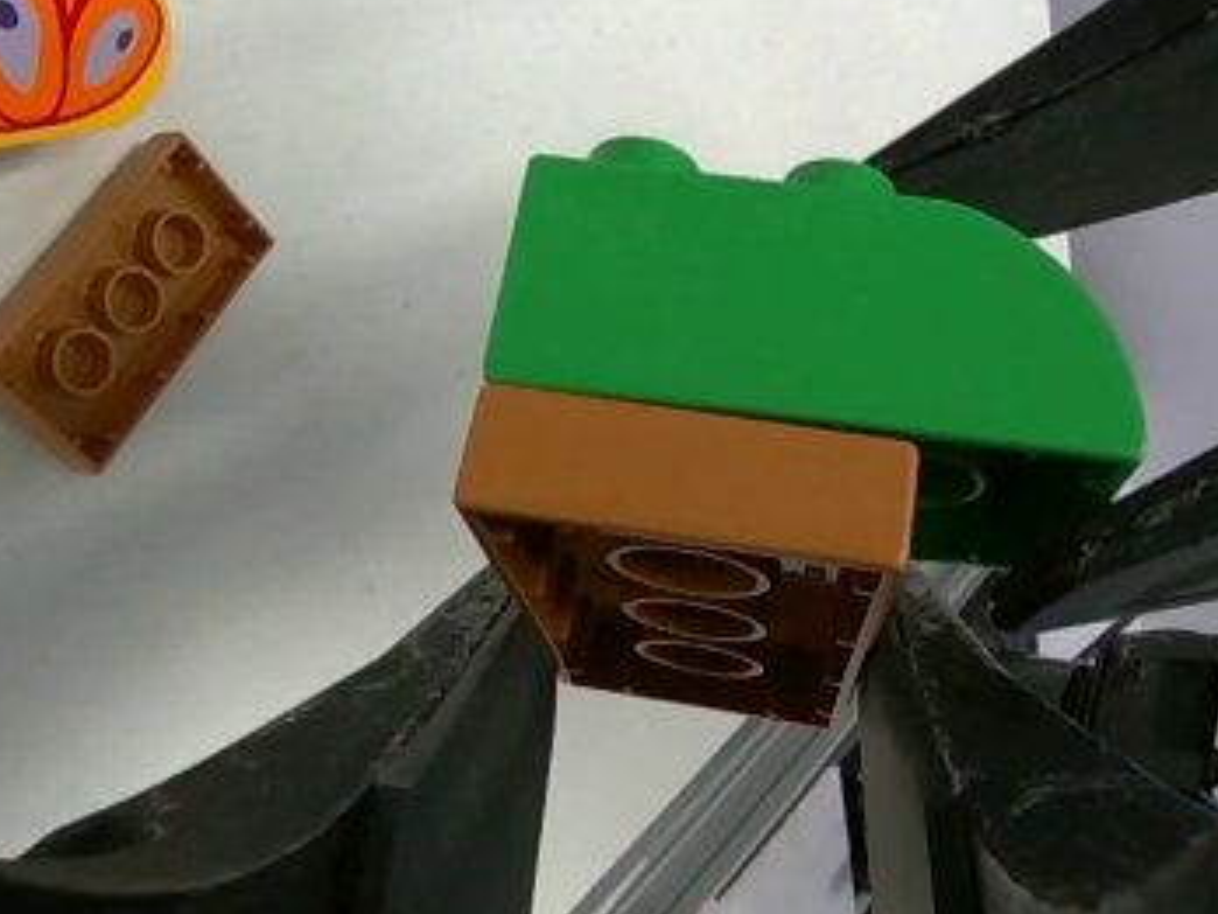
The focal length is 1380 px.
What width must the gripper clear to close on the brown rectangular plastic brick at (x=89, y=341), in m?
0.034 m
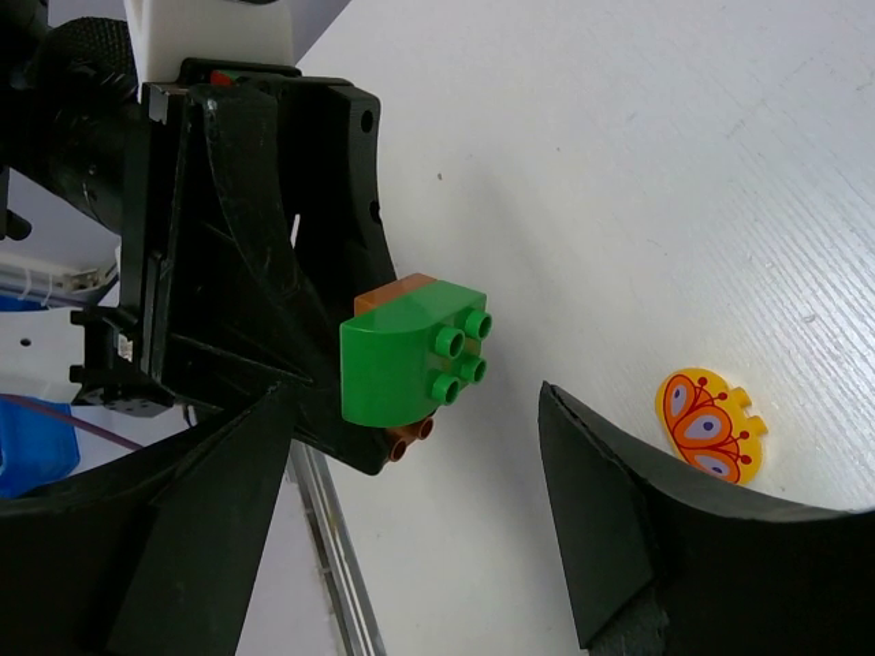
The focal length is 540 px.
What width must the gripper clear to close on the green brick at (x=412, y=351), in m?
0.034 m
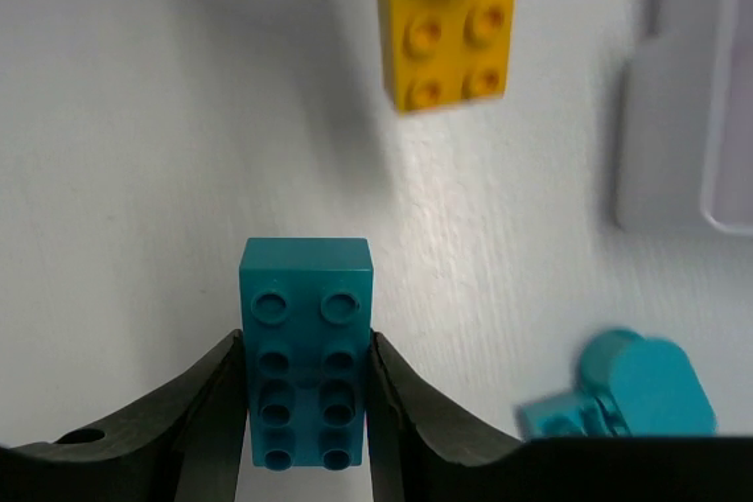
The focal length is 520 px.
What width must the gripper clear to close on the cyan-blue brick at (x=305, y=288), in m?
0.030 m
